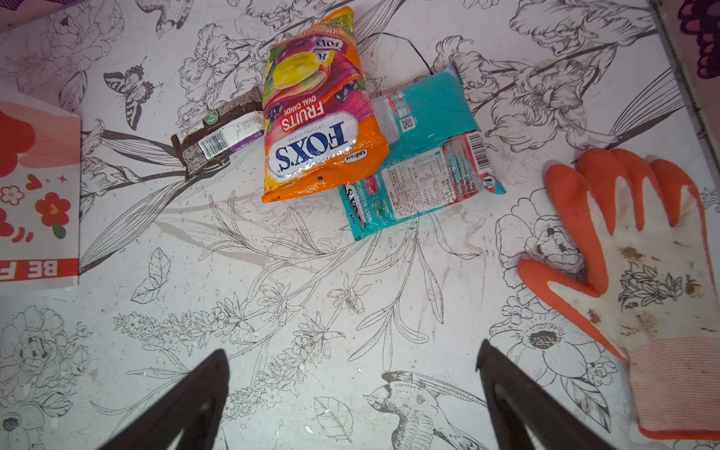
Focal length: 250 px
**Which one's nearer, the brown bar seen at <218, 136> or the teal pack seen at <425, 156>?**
teal pack

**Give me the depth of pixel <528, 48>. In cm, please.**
26.3

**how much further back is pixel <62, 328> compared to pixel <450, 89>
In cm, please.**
7.6

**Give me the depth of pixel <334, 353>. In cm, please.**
25.8

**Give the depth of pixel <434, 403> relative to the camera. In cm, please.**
23.9

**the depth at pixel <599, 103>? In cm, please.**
24.6

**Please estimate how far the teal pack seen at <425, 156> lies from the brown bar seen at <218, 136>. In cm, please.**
22.5

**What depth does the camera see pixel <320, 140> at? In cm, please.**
23.4

